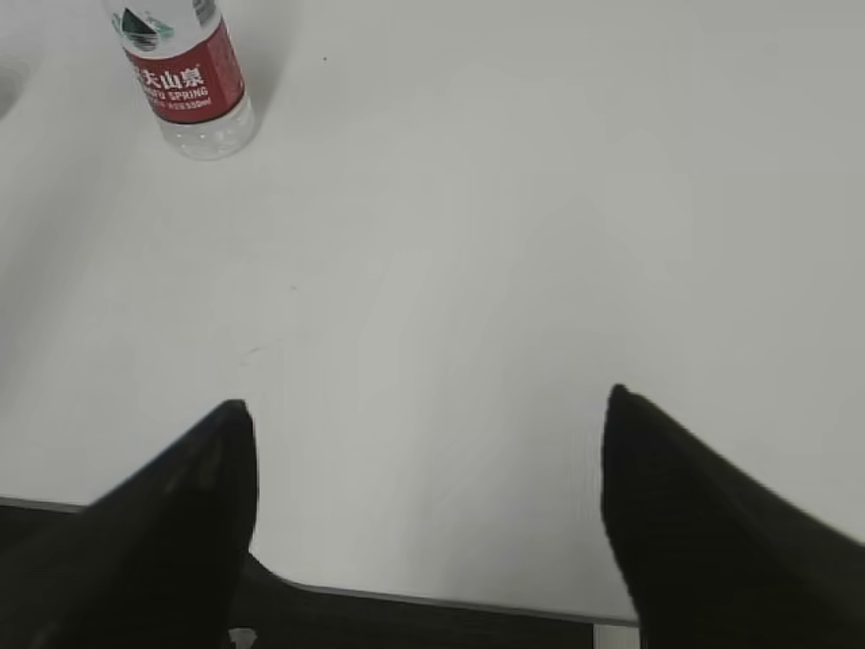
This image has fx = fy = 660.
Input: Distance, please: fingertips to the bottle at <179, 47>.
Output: 33.9 cm
